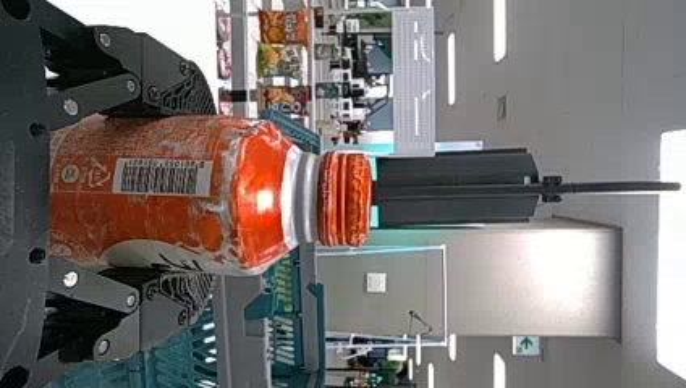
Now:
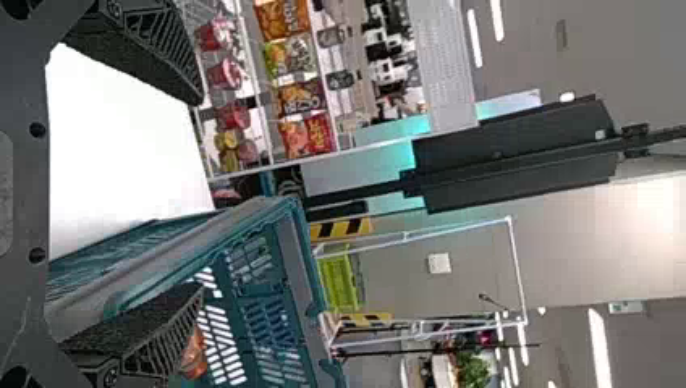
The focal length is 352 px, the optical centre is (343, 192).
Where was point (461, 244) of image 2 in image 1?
[398, 267]
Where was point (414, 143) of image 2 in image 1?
[379, 160]
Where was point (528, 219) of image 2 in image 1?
[458, 250]
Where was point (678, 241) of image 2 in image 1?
[571, 287]
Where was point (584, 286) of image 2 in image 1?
[494, 318]
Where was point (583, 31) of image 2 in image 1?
[519, 108]
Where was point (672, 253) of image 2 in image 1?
[566, 296]
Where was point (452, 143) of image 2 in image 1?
[410, 165]
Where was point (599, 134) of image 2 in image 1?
[526, 179]
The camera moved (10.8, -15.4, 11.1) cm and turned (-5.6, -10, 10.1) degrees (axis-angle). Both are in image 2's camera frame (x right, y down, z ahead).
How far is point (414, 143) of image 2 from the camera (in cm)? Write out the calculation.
Same point in image 1: (379, 160)
Lens distortion: small
Without the rotation = (379, 160) rotated by (5.6, 10, -10.1) degrees = (434, 112)
Disparity in y = 112 - 143 = -31 px
Pixels from centre = 112 - 192 = -80 px
Depth = (focal length × move down - pixels from centre × move ahead) / disparity = (352 × (-15.4) - (-80) × 11.1) / (-31) = (-5420.8 - (-888)) / (-31) = -4532.8 / (-31) = 146.2 cm
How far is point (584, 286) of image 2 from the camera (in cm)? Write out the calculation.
Same point in image 1: (494, 318)
Lens distortion: small
Without the rotation = (494, 318) rotated by (5.6, 10, -10.1) degrees = (587, 255)
Disparity in y = 255 - 286 = -31 px
Pixels from centre = 255 - 192 = 63 px
Depth = (focal length × move down - pixels from centre × move ahead) / disparity = (352 × (-15.4) - 63 × 11.1) / (-31) = (-5420.8 - 699.3) / (-31) = -6120.1 / (-31) = 197.4 cm
